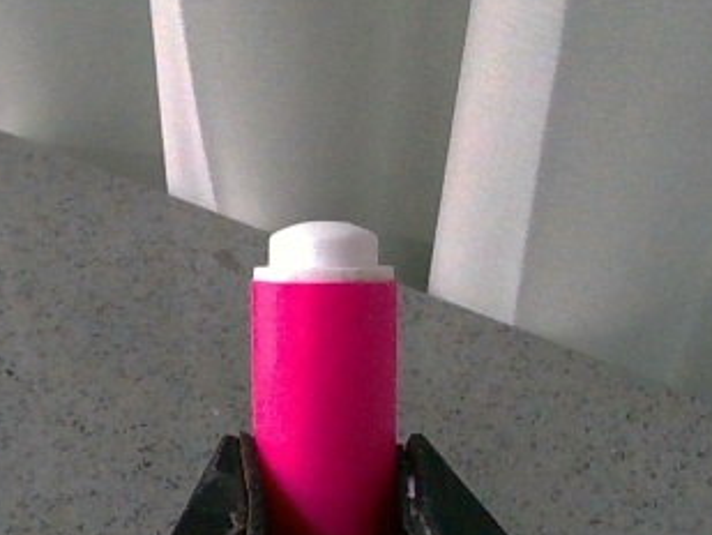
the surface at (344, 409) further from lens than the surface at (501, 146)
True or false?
False.
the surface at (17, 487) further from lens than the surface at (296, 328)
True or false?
True.
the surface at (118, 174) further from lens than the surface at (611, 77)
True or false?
True.
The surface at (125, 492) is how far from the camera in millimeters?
299 millimeters.
